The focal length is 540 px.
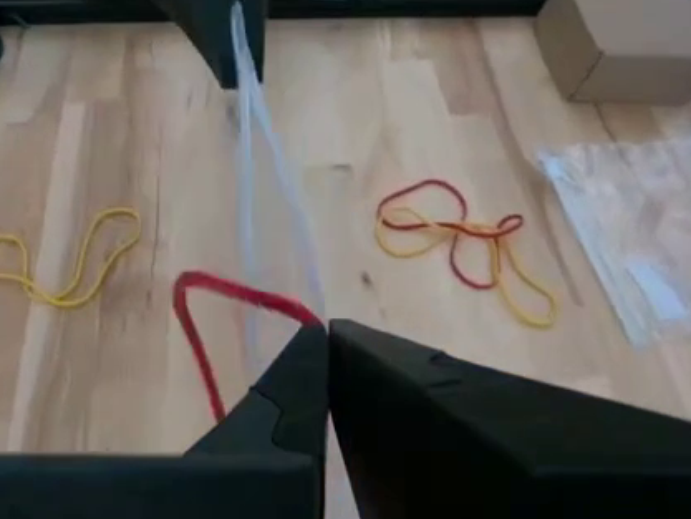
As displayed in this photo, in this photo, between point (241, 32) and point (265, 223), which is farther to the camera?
point (265, 223)

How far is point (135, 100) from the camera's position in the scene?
40.8cm

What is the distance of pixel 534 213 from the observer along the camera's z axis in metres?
0.41

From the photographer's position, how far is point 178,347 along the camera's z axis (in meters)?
0.32

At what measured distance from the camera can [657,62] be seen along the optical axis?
0.45 metres

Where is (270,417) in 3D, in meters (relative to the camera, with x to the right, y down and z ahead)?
(-0.010, 0.020, 0.067)

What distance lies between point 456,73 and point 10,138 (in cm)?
36.7

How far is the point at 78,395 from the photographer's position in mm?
293

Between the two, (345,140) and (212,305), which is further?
(345,140)

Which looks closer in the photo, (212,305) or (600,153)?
(212,305)

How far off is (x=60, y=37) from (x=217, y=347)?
31.8 cm

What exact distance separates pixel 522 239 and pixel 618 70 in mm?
171

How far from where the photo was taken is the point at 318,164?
403 millimetres

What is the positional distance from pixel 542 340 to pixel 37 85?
1.381 ft

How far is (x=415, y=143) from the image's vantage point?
42.7 cm

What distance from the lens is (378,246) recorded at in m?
0.38

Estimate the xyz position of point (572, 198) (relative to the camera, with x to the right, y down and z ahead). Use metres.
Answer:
(0.166, -0.046, 0.422)

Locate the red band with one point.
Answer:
(211, 315)
